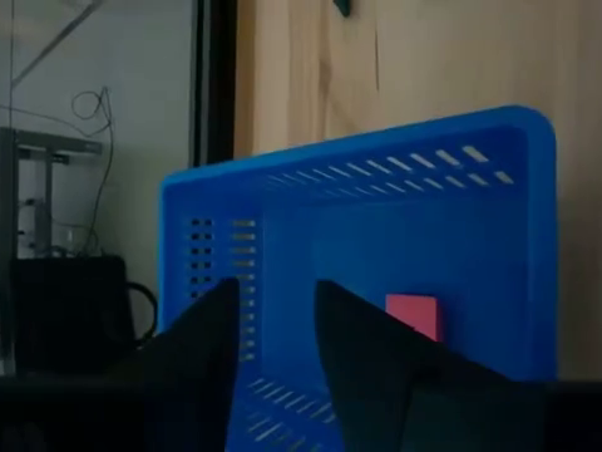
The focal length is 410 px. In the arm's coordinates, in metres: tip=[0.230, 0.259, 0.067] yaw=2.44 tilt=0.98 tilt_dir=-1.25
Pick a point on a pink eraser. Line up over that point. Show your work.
Pink eraser: at (413, 308)
Spot straight below the gripper: (414, 291)
Error right in the picture ≈ -0.001 m
Error up in the picture ≈ -0.006 m
Picture right, in the arm's axes = (cos(yaw), sin(yaw)) = (cos(2.44), sin(2.44)) = (-0.764, 0.645)
Picture up, in the arm's axes = (-sin(yaw), cos(yaw)) = (-0.645, -0.764)
Move = error right × picture right + error up × picture up = -0.001 × (-0.764, 0.645) + (-0.006) × (-0.645, -0.764) = (0.005, 0.004) m
Goal = tip + move = (0.230, 0.259) + (0.005, 0.004) = (0.235, 0.263) m
Distance to move = √(0.005² + 0.004²) = 0.006 m
Lined up before the move (within 0.02 m)? 0.006 < 0.02, so yes
